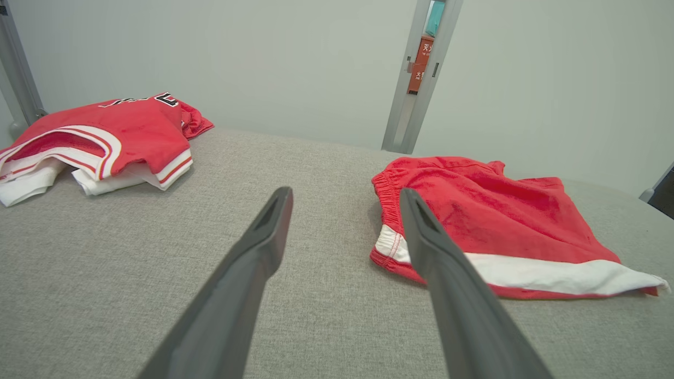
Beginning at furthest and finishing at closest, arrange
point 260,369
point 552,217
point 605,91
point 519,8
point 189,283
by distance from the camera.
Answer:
1. point 605,91
2. point 519,8
3. point 552,217
4. point 189,283
5. point 260,369

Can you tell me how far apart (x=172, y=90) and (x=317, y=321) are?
2.430ft

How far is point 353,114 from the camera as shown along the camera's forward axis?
0.736 metres

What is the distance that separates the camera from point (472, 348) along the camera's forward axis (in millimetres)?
55

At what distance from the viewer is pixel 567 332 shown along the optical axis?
0.217m

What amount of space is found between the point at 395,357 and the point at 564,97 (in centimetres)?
86.9

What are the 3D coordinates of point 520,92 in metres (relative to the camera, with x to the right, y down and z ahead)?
(0.497, -0.264, 0.696)

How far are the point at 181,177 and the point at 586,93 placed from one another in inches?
38.93

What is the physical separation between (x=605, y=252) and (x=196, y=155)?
519 mm

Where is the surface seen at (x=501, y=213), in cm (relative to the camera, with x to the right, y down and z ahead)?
(16.5, 2.4, 26.4)

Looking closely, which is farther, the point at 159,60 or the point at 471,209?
the point at 159,60

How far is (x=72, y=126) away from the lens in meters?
0.297

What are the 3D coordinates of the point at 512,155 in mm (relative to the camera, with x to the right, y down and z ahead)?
(538, -106, 801)

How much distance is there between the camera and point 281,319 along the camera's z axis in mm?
196

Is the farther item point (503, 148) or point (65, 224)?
point (503, 148)

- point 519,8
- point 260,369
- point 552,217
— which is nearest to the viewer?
point 260,369

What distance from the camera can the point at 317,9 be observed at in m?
0.595

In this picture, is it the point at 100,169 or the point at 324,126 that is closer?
the point at 100,169

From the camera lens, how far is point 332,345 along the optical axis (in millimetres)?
187

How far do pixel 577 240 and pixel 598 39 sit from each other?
26.16 inches

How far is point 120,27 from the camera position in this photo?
60.7cm

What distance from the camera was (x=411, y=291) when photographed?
227 mm

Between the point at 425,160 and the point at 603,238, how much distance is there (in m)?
0.258
